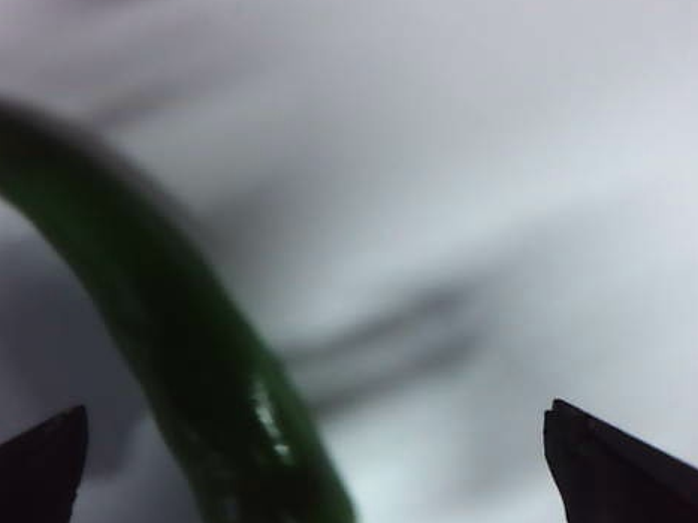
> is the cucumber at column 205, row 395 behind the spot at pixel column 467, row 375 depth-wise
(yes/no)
no
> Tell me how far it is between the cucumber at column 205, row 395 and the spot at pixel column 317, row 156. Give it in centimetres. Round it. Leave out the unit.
7
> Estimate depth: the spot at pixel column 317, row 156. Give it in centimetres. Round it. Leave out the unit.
18
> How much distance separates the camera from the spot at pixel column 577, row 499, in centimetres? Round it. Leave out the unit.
9
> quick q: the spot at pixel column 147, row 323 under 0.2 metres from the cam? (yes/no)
yes
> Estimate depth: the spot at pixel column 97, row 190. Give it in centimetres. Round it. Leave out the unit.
16
